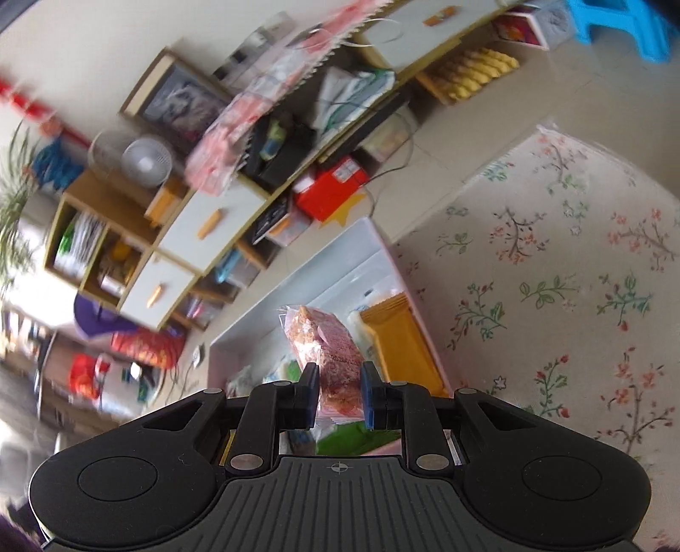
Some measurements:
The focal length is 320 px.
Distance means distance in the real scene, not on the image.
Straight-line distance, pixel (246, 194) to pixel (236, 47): 544 millimeters.
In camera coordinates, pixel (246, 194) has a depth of 917 millimeters.
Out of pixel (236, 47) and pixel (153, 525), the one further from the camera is pixel (236, 47).
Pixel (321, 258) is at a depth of 313 millimeters.
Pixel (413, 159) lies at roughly 876 millimeters from the camera.
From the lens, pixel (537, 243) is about 206 millimeters away.
